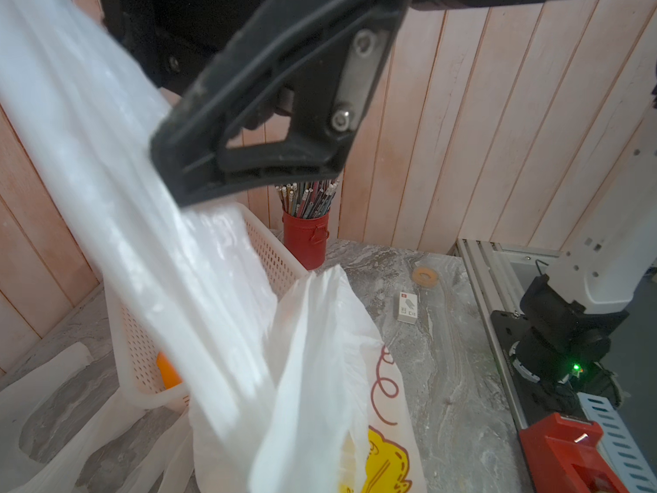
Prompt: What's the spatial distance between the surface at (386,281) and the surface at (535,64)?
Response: around 41.8 centimetres

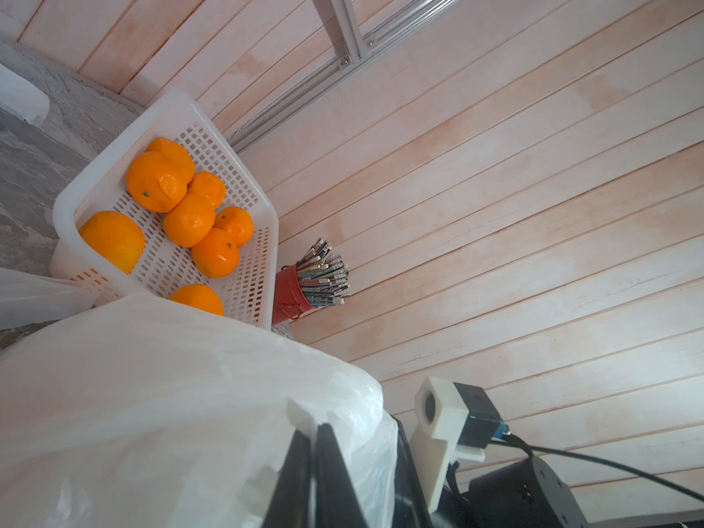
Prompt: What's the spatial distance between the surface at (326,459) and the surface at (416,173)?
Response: around 64.1 centimetres

